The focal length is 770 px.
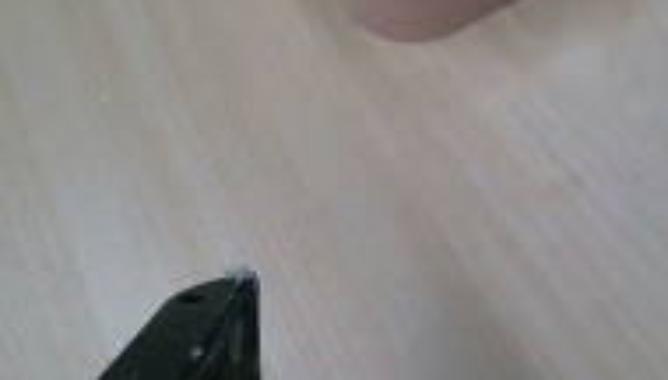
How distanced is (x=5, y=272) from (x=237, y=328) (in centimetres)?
12.8

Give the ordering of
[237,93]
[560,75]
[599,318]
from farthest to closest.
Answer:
[237,93]
[560,75]
[599,318]

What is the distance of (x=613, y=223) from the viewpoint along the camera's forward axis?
163 millimetres

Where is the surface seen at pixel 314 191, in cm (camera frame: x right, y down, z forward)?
(-0.4, 0.1, 18.5)

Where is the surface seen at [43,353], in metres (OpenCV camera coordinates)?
(-0.068, 0.039, 0.185)

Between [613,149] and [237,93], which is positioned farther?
[237,93]

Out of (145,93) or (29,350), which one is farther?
(145,93)

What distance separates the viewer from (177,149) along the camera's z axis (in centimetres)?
19.9

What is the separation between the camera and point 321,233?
179mm

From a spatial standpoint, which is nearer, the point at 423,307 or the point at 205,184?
the point at 423,307

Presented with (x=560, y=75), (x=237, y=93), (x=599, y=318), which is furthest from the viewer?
(x=237, y=93)

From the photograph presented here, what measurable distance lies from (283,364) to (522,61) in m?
0.091

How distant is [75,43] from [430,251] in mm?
118

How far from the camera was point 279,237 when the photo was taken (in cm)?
18.2

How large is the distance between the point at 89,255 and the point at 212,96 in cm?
5.0

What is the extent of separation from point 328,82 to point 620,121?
0.234 feet

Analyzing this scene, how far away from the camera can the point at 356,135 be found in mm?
188

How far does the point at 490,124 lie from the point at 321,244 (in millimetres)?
48

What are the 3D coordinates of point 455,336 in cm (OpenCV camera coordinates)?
(2.6, 3.2, 16.1)

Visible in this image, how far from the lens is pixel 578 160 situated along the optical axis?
0.171m

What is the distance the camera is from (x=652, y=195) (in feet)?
0.534

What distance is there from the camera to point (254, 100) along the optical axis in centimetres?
19.9

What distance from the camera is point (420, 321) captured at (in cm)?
16.5
